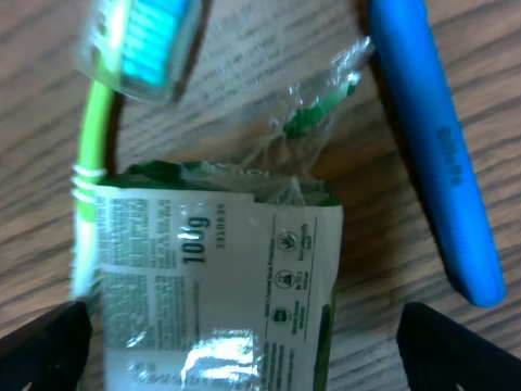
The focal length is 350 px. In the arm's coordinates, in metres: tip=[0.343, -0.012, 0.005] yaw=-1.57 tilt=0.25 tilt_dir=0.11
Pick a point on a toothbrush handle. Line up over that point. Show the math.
Toothbrush handle: pixel (402, 34)
Spot straight below the gripper: (238, 323)
Error right in the picture: about 0.038 m
Error up in the picture: about 0.073 m
Picture right, in the arm's axes = (cos(yaw), sin(yaw)) = (cos(-1.57), sin(-1.57)) = (0.001, -1.000)
Picture up, in the arm's axes = (-sin(yaw), cos(yaw)) = (1.000, 0.001)
Move = error right * picture right + error up * picture up = 0.038 * (0.001, -1.000) + 0.073 * (1.000, 0.001) = (0.073, -0.038) m
New position = tip + move = (0.343, -0.012) + (0.073, -0.038) = (0.416, -0.050) m
Length of the move = sqrt(0.073^2 + (-0.038)^2) = 0.082 m
Lined up already (within 0.02 m)? 0.082 >= 0.02, so no
